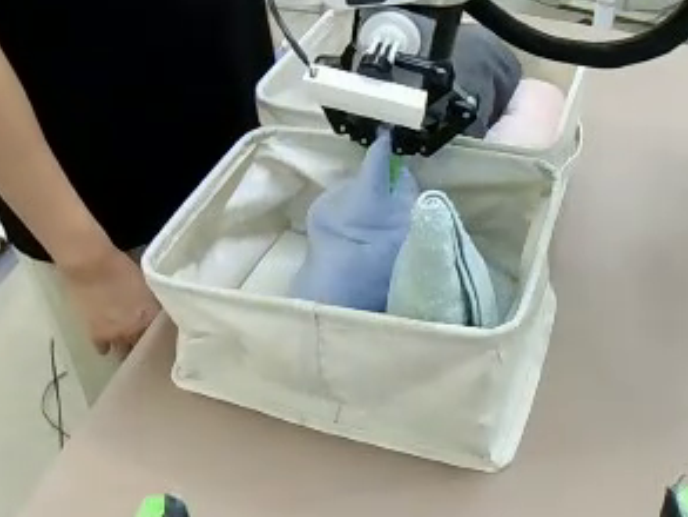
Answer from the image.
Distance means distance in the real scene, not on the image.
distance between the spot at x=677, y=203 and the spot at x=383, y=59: 47 cm
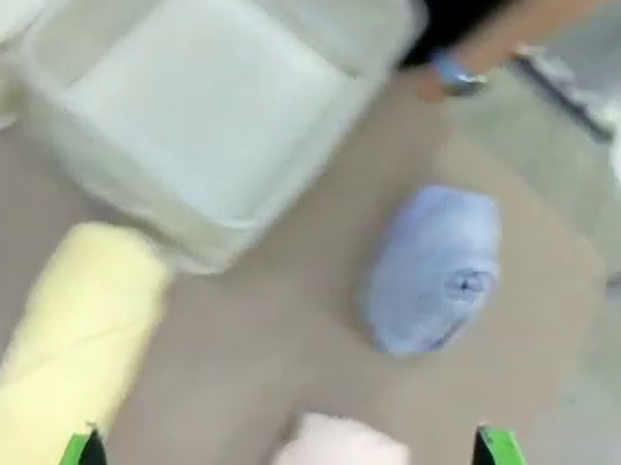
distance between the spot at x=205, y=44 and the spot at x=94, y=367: 33 cm
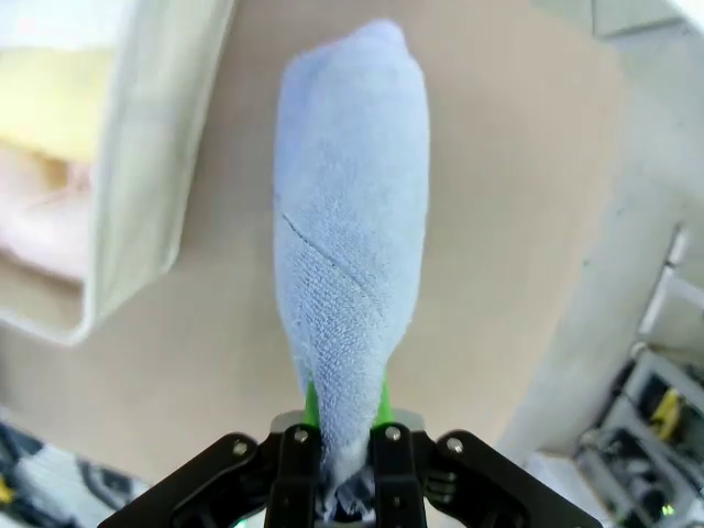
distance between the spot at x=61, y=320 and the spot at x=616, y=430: 205 cm
